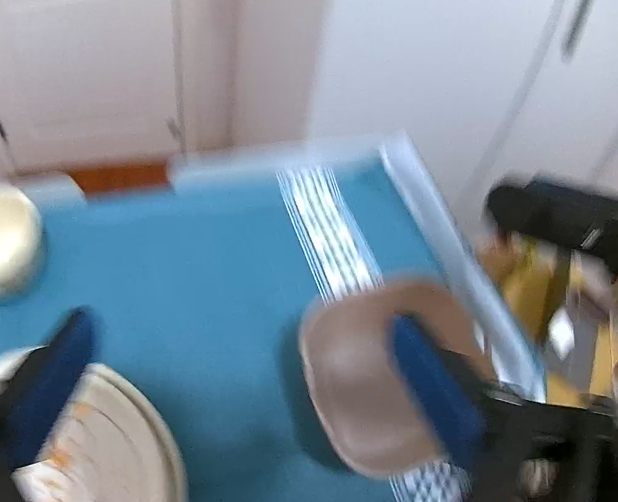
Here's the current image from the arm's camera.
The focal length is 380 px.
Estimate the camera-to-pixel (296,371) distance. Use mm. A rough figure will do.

341

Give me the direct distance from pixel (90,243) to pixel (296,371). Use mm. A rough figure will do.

257

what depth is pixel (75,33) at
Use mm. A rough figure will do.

892

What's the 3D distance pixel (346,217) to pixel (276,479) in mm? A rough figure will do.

298

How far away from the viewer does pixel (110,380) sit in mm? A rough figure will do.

255

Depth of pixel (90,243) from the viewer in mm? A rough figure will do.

363

